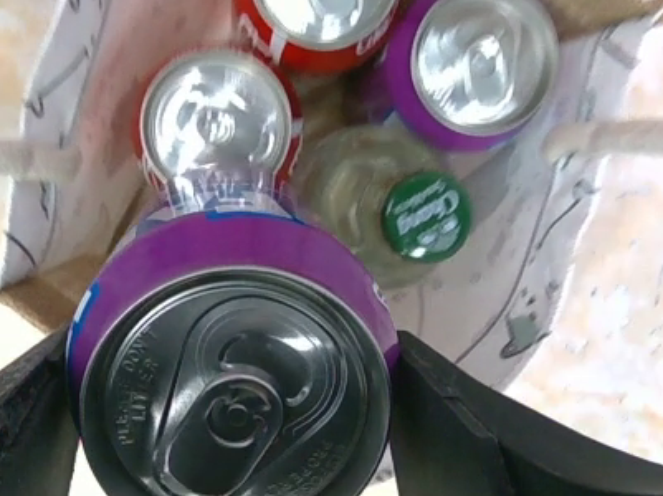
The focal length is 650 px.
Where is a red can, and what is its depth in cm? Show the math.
Location: (219, 106)
Edge pixels: (136, 122), (300, 113)
Size in the image = √((300 − 136)² + (122 − 113)²) = 164 px
Physical size ≈ 5.9 cm
Depth = focal length × physical size / size in the image = 650 × 5.9 / 164 = 23.4 cm
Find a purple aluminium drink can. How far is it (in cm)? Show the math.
Location: (233, 338)
Edge pixels: (99, 276), (367, 481)
Size in the image = √((367 − 99)² + (481 − 276)²) = 337 px
Physical size ≈ 6.2 cm
Depth = focal length × physical size / size in the image = 650 × 6.2 / 337 = 12.0 cm
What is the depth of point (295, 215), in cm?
12.8
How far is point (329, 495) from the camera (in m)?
0.12
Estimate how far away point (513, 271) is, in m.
0.24
